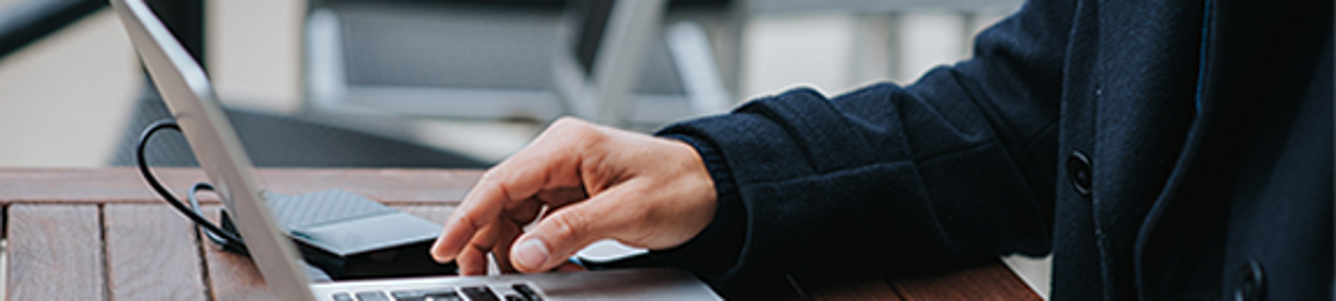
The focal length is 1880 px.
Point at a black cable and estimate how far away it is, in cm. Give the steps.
Position in the image: (177, 202)
Endpoints: (140, 135), (242, 251)
Apparent span = sqrt((242 - 140)^2 + (251 - 135)^2) = 154 px
True span: about 10.0 cm
Distance = focal length * true span / apparent span = 1880 * 10.0 / 154 = 122.1 cm
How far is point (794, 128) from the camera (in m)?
1.273
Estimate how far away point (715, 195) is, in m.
1.238
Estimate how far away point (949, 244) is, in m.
1.288
